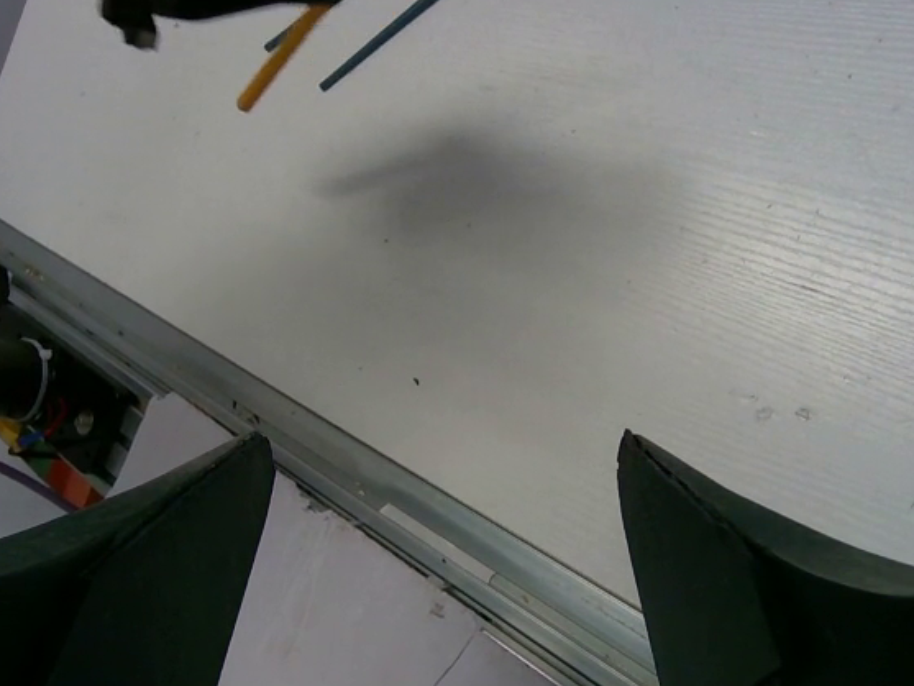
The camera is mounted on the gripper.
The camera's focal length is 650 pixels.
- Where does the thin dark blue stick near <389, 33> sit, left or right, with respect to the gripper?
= left
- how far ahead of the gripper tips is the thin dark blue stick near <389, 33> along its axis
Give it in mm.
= 328
